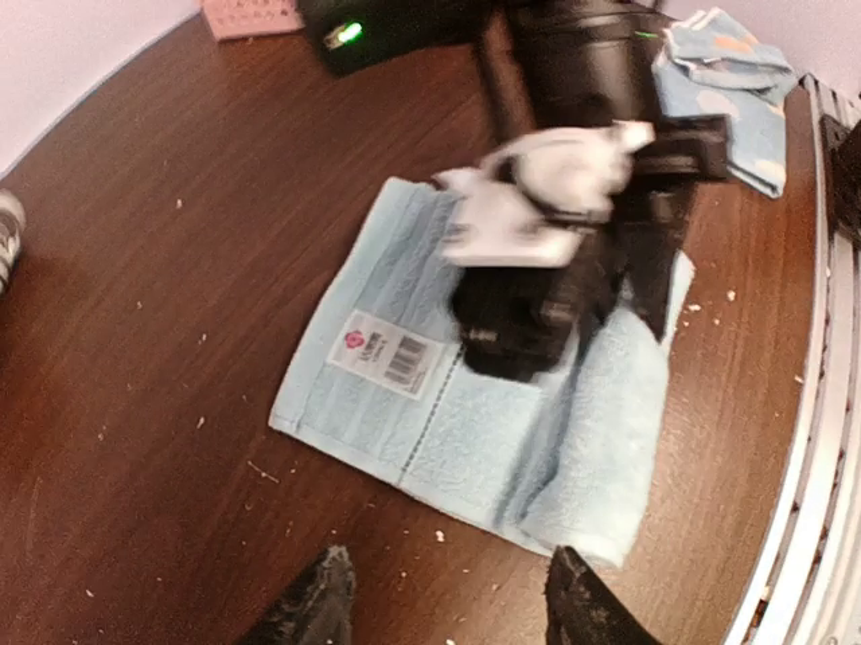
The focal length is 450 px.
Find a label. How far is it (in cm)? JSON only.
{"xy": [374, 350], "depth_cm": 22.0}
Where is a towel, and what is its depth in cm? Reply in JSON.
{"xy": [713, 67], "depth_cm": 32.2}
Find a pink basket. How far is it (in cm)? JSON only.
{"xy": [234, 19], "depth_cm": 34.5}
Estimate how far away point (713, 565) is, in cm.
17.8
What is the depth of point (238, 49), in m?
0.36
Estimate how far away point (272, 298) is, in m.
0.24
